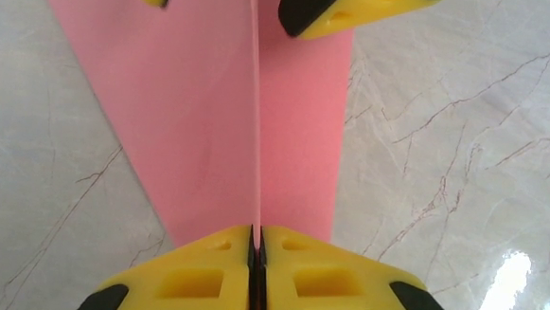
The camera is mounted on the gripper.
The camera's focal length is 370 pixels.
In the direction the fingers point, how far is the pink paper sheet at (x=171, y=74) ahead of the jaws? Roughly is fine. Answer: around 2 in
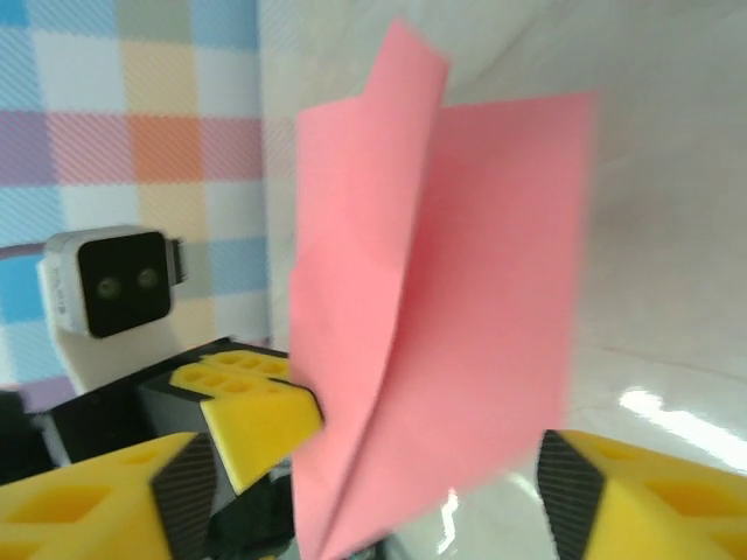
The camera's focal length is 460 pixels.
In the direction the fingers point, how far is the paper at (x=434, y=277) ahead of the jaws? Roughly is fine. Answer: around 2 in
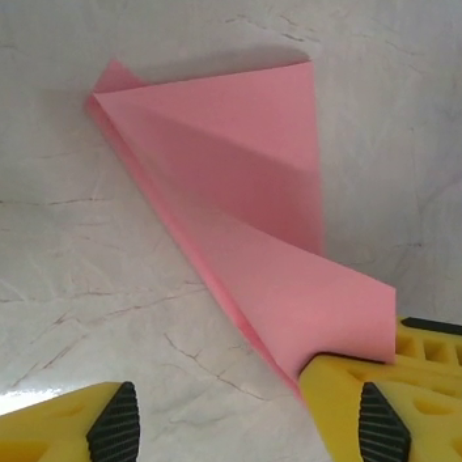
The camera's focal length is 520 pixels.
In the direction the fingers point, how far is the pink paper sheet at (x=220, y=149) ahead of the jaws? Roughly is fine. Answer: around 3 in
